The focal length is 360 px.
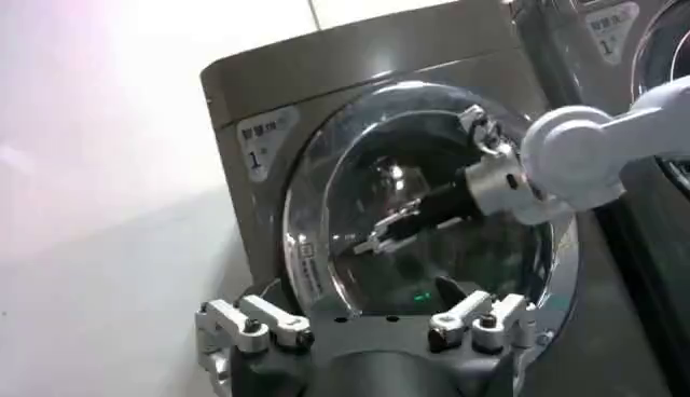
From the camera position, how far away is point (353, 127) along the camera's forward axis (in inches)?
25.35

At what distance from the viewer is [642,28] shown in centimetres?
79.2

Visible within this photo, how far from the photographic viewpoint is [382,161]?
0.70 m

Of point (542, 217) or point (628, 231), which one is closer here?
point (542, 217)

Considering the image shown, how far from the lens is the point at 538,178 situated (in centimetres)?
35.4

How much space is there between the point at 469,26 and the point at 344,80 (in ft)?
1.01

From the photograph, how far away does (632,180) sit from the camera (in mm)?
723

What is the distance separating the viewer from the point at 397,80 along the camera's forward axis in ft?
2.30

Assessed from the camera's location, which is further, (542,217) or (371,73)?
(371,73)

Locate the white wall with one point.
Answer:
(98, 162)

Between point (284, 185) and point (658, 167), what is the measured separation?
749 mm

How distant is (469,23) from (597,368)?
73.5 centimetres

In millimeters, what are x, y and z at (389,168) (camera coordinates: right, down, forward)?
(86, -67, 701)

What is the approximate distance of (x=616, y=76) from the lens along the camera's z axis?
77.0cm

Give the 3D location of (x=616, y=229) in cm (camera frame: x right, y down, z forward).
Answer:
(55.8, 5.4, 72.9)

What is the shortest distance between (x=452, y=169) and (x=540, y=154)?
348 mm

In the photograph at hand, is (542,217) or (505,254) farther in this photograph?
(505,254)

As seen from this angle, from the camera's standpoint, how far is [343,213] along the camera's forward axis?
26.19 inches
